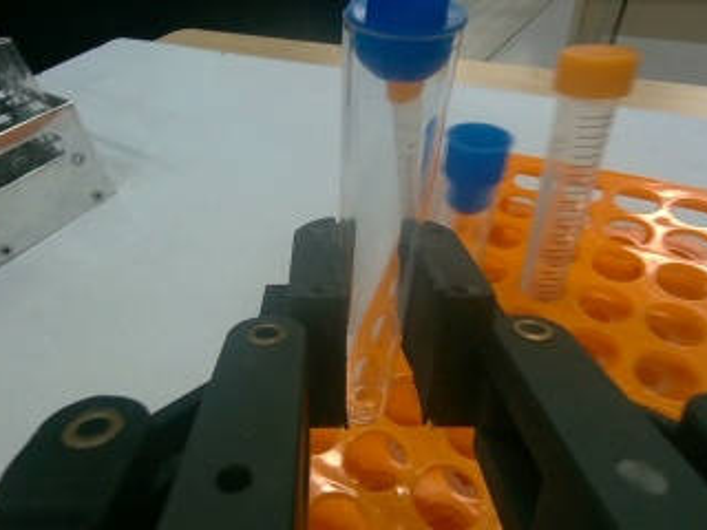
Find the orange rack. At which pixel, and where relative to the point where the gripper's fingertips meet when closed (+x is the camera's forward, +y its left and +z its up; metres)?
[666, 365], offset (0.043, -0.095, -0.026)

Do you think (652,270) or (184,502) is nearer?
(184,502)

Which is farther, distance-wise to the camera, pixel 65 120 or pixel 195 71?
pixel 195 71

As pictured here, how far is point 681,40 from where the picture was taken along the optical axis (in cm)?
129.2

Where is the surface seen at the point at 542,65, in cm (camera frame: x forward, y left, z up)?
(205.3, -79.8, 84.7)

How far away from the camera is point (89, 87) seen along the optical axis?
0.517 meters

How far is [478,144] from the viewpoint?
0.119 metres

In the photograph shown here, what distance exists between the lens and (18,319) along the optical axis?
26.9 centimetres

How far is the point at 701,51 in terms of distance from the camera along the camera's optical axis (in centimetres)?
136.1

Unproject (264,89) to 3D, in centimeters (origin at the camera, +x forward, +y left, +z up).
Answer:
(46.4, 8.7, 17.1)

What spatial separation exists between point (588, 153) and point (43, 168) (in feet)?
1.046

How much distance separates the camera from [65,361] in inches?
9.58

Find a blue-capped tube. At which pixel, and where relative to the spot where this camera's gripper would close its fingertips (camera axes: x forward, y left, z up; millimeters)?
(387,199), offset (-49, 0, 15)

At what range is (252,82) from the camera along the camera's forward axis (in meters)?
0.479

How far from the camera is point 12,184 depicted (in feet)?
0.966

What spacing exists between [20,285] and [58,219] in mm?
57

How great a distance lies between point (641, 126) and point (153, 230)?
13.73 inches

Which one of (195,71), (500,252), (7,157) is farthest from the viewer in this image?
(195,71)

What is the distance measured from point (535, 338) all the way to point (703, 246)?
0.549ft
